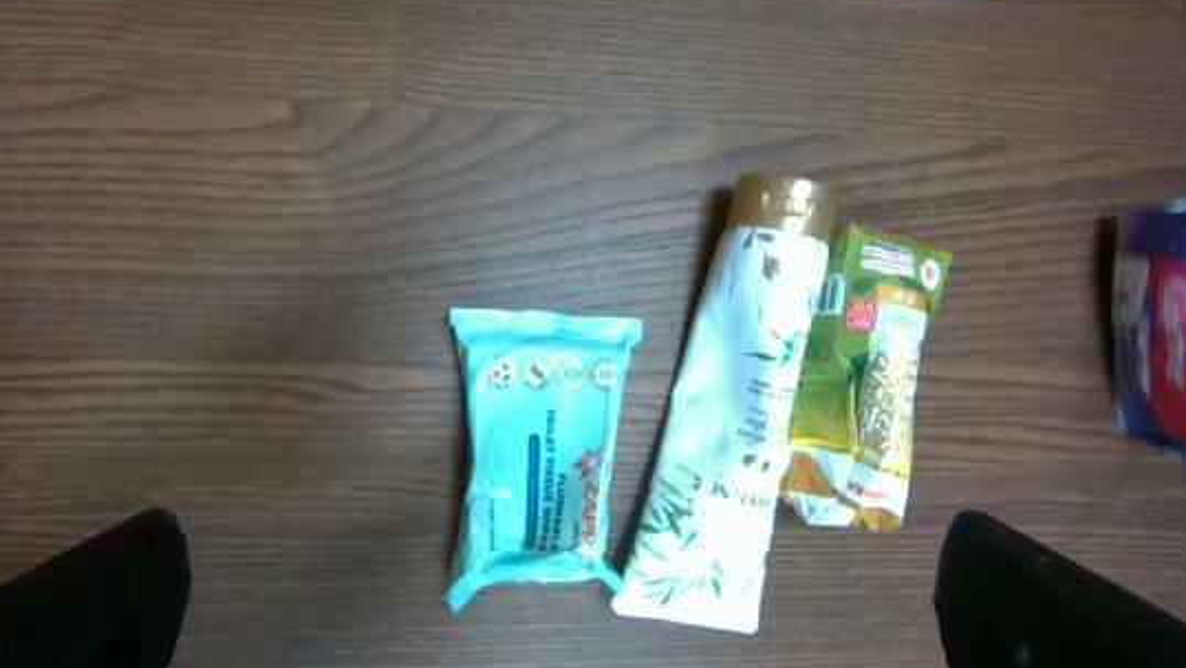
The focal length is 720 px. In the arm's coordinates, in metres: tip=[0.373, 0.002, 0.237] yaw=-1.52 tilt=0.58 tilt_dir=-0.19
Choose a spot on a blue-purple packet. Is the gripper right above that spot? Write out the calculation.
Blue-purple packet: pixel (1180, 314)
Spot straight below the gripper: (469, 426)
Offset right in the picture: about 0.338 m
Offset up in the picture: about 0.055 m
Picture right, in the arm's axes = (cos(yaw), sin(yaw)) = (cos(-1.52), sin(-1.52)) = (0.051, -0.999)
Picture up, in the arm's axes = (-sin(yaw), cos(yaw)) = (0.999, 0.051)
Move = offset right * picture right + offset up * picture up = 0.338 * (0.051, -0.999) + 0.055 * (0.999, 0.051) = (0.072, -0.335) m
Target = tip + move = (0.373, 0.002) + (0.072, -0.335) = (0.445, -0.333) m
Distance to move = sqrt(0.072^2 + (-0.335)^2) = 0.343 m
Lined up (within 0.02 m)? 0.343 >= 0.02, so no
